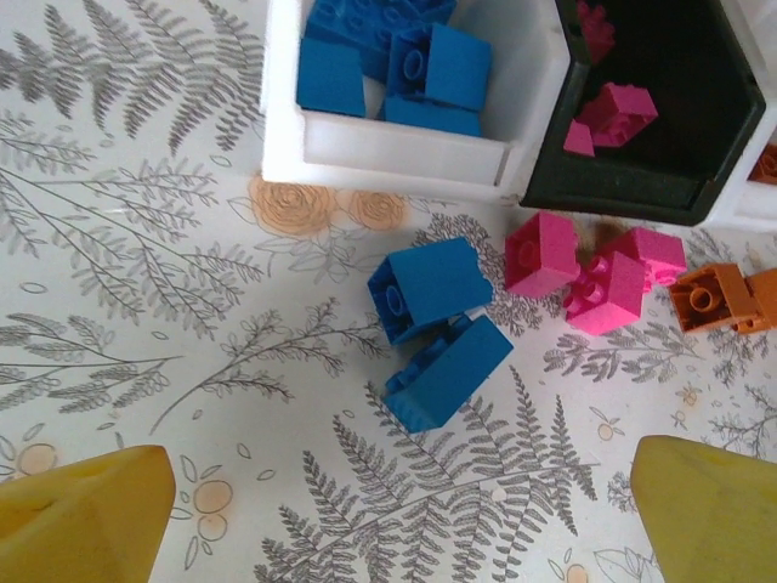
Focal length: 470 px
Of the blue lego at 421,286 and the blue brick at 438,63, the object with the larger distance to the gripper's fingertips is the blue brick.
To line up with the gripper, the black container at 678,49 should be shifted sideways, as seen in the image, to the left.
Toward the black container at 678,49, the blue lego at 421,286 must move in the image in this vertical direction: up.
